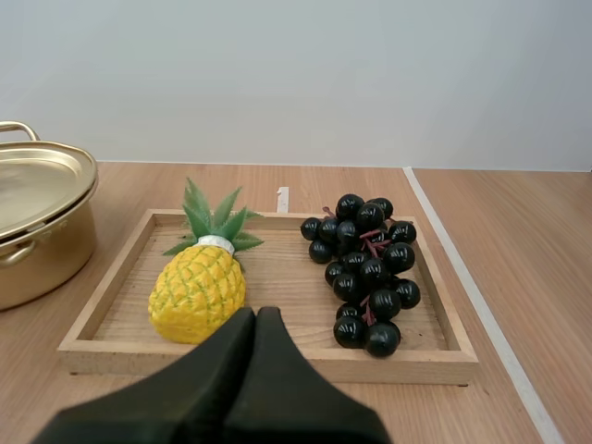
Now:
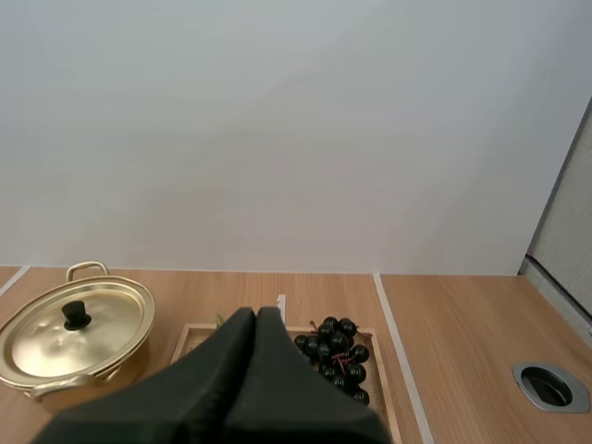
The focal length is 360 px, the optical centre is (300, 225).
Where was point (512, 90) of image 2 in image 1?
out of view
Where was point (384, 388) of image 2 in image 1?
[437, 285]
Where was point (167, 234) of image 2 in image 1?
[131, 107]
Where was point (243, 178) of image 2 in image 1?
[230, 15]
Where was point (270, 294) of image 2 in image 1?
[269, 186]
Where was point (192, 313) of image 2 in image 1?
[163, 204]
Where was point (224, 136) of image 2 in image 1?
out of view
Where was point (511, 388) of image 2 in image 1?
out of view
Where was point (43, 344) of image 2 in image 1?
out of view
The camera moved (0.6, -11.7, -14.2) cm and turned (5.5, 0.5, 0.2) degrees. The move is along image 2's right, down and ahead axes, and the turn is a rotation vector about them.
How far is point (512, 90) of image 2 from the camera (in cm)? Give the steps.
In image 1: out of view, so can't triangulate
Depth ≈ 47.5 cm
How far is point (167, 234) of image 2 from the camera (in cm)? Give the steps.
In image 1: (131, 107)
Lens distortion: small
Corrected for the turn = (131, 107) rotated by (-5.5, -0.5, -0.2) degrees = (131, 144)
Shift in y = 144 − 234 = -90 px
Pixels from centre = 144 − 225 = -81 px
Depth = (focal length × move down − pixels from centre × move ahead) ÷ shift = (360 × (-11.7) − (-81) × (-14.2)) ÷ (-90) = (-4212 − 1150.2) ÷ (-90) = -5362.2 ÷ (-90) = 59.6 cm
